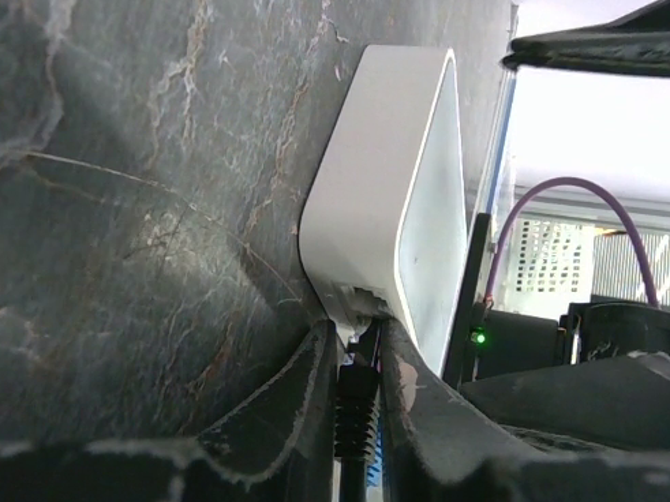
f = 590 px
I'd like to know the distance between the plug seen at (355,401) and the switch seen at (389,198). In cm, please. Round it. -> 4cm
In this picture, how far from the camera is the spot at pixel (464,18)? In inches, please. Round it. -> 11in
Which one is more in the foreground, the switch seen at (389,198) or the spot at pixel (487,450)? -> The spot at pixel (487,450)
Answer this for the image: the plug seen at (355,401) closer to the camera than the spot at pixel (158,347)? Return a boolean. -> False
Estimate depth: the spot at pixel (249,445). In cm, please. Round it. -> 7cm
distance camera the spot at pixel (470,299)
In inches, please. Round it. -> 16in
